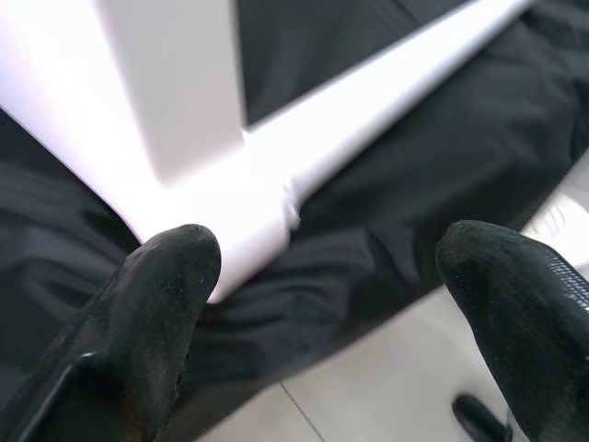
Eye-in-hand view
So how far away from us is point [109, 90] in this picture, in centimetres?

9.2

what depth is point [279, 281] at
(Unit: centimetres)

16.7

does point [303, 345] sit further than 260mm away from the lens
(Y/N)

N

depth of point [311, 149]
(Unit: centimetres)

16.8

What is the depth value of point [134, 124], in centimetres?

9.7

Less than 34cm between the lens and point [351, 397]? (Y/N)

N

